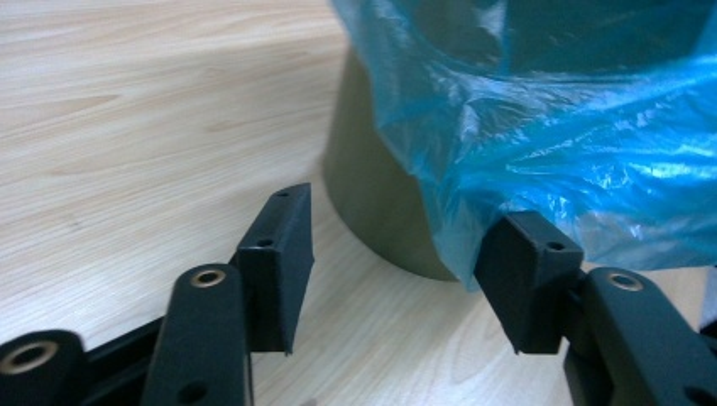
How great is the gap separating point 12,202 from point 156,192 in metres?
0.065

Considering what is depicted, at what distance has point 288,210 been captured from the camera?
9.3 centimetres

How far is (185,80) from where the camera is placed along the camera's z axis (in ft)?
0.922

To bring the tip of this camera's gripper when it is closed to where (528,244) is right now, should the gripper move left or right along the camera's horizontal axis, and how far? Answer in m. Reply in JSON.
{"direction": "right", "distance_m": 0.026}

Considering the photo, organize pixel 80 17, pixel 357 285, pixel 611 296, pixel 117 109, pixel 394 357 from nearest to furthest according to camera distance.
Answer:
pixel 611 296 < pixel 394 357 < pixel 357 285 < pixel 117 109 < pixel 80 17

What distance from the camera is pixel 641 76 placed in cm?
8.8

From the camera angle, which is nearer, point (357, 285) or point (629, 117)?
point (629, 117)

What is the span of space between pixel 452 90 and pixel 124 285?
0.176m

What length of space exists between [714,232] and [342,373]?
15.7cm

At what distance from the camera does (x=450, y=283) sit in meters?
0.243

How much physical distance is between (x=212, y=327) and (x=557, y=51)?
98 millimetres

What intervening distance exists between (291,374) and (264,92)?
219mm

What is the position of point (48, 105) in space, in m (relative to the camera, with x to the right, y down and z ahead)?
(-0.194, -0.061, 0.228)

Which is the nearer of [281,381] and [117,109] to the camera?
[281,381]

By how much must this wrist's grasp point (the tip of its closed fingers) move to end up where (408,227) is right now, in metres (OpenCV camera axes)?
(0.019, 0.006, 0.097)

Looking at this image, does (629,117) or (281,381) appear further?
(281,381)

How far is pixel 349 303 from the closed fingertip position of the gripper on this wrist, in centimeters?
11.1

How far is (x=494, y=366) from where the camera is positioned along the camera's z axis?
0.705 feet

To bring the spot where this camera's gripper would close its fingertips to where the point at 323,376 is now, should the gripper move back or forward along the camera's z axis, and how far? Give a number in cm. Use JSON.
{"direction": "forward", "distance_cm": 6.9}

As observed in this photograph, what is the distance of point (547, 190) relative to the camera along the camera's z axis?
0.298ft

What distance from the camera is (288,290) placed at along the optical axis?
8.2 centimetres

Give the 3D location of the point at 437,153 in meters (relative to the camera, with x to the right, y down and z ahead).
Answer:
(0.021, -0.013, 0.096)

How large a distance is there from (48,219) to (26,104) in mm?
90

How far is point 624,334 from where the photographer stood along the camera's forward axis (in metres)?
0.055

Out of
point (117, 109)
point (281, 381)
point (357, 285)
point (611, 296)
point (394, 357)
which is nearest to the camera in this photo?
point (611, 296)

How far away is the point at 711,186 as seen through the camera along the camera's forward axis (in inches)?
3.59

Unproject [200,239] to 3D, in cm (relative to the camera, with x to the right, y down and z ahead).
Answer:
(-8.9, 2.0, 20.6)
